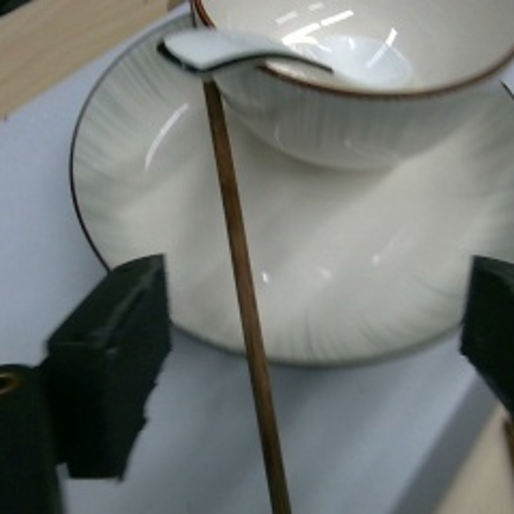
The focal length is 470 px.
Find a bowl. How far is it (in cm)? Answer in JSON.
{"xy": [416, 52], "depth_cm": 19.5}
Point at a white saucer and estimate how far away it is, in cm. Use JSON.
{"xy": [365, 240], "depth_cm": 18.9}
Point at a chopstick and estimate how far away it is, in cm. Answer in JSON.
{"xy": [251, 330], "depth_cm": 15.3}
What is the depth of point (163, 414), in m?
0.161
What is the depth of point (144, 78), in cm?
20.3
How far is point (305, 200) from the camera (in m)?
0.196
